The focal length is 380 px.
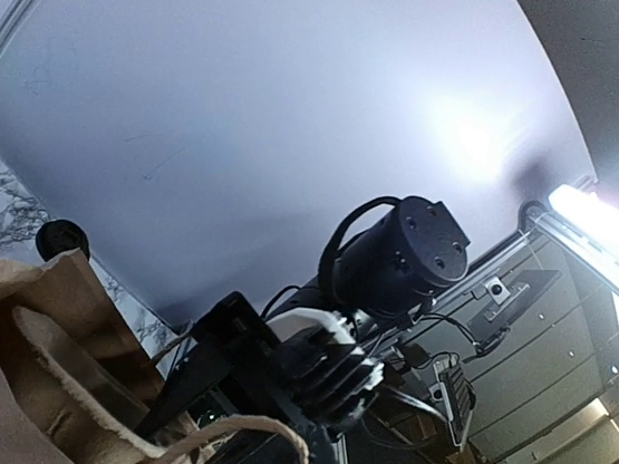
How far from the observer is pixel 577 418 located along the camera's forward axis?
3.457m

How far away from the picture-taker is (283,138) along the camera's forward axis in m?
0.646

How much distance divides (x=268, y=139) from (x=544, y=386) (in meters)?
3.957

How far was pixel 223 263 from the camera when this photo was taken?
731 mm

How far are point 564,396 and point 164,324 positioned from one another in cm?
435.0

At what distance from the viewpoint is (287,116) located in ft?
2.071

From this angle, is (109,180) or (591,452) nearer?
(109,180)

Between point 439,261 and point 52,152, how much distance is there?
2.428ft

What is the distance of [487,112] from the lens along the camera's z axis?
0.635 meters

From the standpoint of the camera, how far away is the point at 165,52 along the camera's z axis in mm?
574

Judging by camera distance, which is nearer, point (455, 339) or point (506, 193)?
point (506, 193)

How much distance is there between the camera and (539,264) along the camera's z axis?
73.7cm

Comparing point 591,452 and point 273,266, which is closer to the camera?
point 273,266

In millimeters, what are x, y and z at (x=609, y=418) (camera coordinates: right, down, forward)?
(3920, 2373, 3393)

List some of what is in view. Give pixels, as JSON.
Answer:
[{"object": "twine handle", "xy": [272, 428]}]

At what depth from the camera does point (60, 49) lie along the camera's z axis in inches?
21.58

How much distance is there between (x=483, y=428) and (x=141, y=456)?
4216 millimetres

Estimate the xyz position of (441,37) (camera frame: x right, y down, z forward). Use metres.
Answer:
(0.234, -0.346, 0.583)
